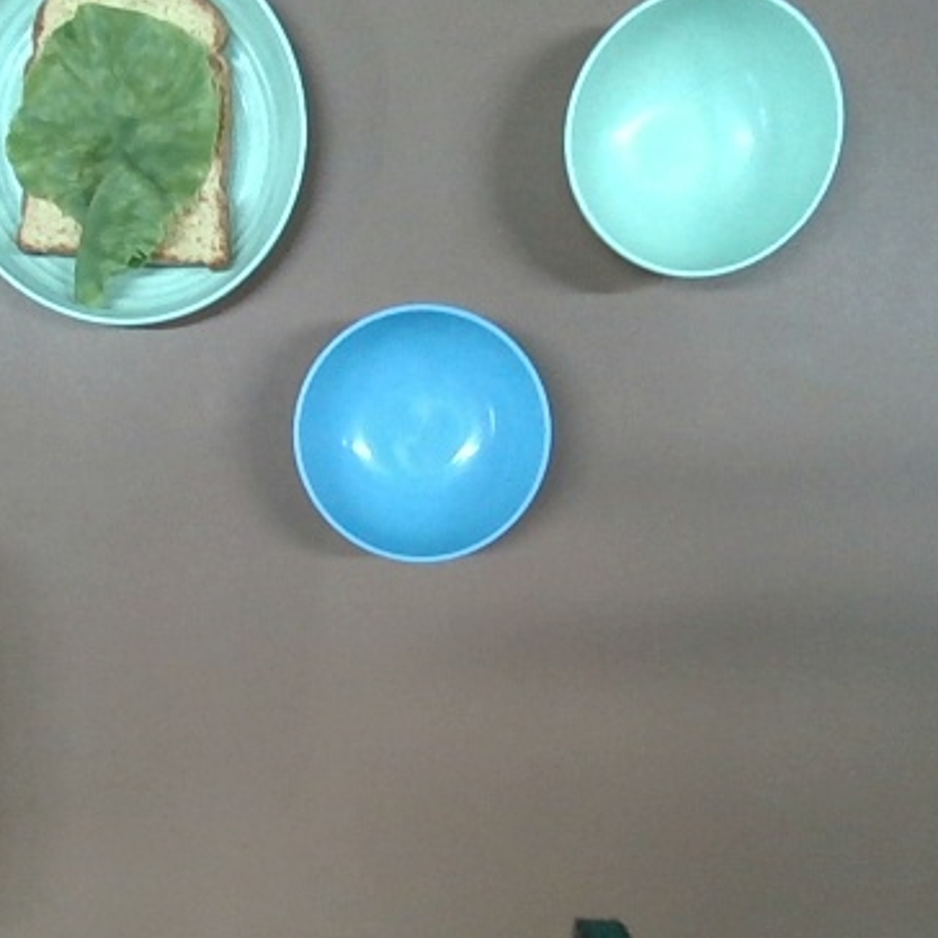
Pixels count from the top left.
Teleop here, how wide is the blue bowl located at x=421, y=423 so I can set the jaws (cm)? Answer in a sentence. I'd say 13.5 centimetres.
What depth does the camera see the green bowl located at x=707, y=101 at (cm)? Answer in a sentence. The depth is 52.2 centimetres.
How far is the blue bowl located at x=421, y=423 from me, looking through this camera (cm)? Answer in a sentence. I'd say 56.7 centimetres.
